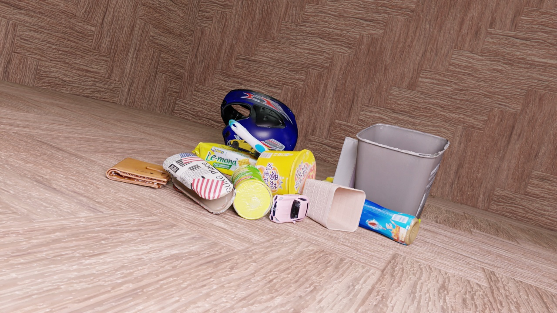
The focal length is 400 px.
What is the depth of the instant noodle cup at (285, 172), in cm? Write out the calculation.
Opposite edges: (255, 166), (316, 166)
True size across the view ~ 14.6 cm
Size in pixels = 316 - 255 = 61 px
Distance = focal length * true size / size in pixels = 400 * 14.6 / 61 = 95.7 cm
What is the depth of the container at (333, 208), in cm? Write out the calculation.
Opposite edges: (302, 192), (363, 208)
True size across the view ~ 13.5 cm
Size in pixels = sqrt((363 - 302)**2 + (208 - 192)**2) = 63 px
Distance = focal length * true size / size in pixels = 400 * 13.5 / 63 = 85.7 cm
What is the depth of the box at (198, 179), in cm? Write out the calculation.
Opposite edges: (165, 159), (231, 205)
True size across the view ~ 14.0 cm
Size in pixels = sqrt((231 - 165)**2 + (205 - 159)**2) = 80 px
Distance = focal length * true size / size in pixels = 400 * 14.0 / 80 = 70.0 cm
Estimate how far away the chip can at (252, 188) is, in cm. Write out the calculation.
Opposite edges: (251, 164), (251, 219)
True size across the view ~ 11.0 cm
Size in pixels = 219 - 164 = 55 px
Distance = focal length * true size / size in pixels = 400 * 11.0 / 55 = 80.0 cm
